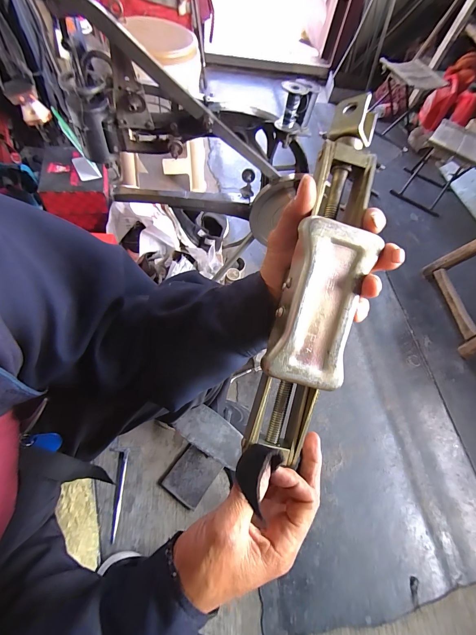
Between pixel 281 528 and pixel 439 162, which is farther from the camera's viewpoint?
pixel 439 162

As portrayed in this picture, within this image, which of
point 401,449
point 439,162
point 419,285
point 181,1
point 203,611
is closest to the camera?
point 203,611

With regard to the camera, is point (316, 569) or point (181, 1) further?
point (181, 1)

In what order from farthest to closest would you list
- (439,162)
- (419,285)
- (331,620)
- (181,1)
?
(439,162) > (181,1) > (419,285) > (331,620)

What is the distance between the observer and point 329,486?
0.74 metres

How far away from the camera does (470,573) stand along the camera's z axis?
26.57 inches

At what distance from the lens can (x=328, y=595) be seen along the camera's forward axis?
62.7 cm

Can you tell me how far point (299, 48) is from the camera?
2103 mm

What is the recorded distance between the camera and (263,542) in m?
0.22

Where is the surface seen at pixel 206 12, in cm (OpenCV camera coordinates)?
(-14.0, -135.4, 130.9)

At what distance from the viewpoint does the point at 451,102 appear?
1.33 m

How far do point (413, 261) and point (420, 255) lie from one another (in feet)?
0.17

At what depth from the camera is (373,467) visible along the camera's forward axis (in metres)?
0.76

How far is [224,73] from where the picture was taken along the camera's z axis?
1580 millimetres

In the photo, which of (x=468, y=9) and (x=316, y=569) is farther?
(x=468, y=9)

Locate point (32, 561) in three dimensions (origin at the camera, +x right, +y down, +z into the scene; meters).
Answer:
(-0.232, 0.276, 0.333)

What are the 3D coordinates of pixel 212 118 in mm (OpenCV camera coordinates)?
(-35, -280, 414)

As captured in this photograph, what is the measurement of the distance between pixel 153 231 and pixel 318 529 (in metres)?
0.88

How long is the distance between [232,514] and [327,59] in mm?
2119

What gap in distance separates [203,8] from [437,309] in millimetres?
1603

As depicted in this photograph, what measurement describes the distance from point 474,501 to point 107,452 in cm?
91.0

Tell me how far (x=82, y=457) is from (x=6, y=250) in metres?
0.31

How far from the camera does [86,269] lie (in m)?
0.30
